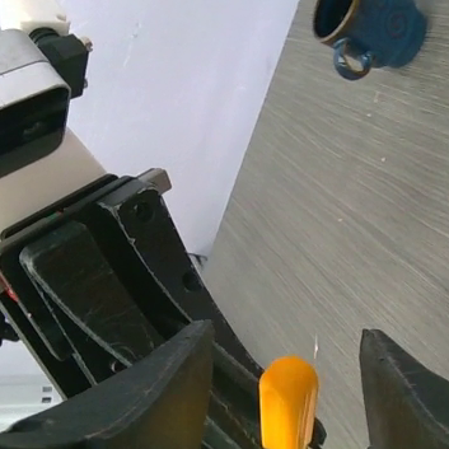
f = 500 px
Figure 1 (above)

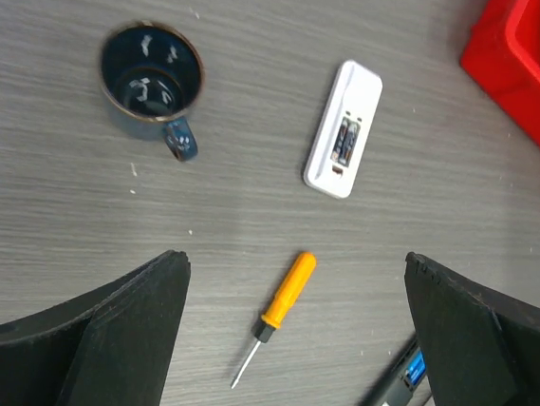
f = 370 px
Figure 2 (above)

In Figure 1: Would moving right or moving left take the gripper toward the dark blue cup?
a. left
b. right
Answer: b
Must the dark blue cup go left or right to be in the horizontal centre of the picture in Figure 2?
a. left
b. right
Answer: b
